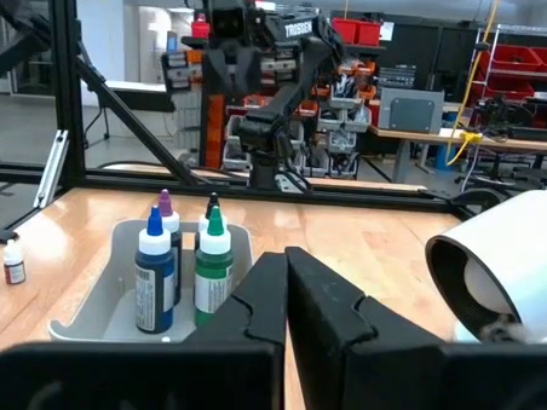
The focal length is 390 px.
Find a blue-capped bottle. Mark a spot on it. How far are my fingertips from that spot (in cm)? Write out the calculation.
Where the fingertips would meet: pixel (284, 260), depth ≈ 10.9 cm
Blue-capped bottle: pixel (154, 259), depth ≈ 33.6 cm
Ahead = object depth - fingertip depth = 33.6 - 10.9 = 22.7 cm
Right of the fingertips ≈ -9.0 cm
Down from the fingertips ≈ 3.8 cm
Straight-line distance = sqrt(ahead^2 + right^2 + down^2) = sqrt(22.7^2 + (-9.0)^2 + 3.8^2) = 24.7 cm
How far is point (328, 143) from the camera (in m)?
2.250
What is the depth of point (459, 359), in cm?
3.5
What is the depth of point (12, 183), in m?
0.740
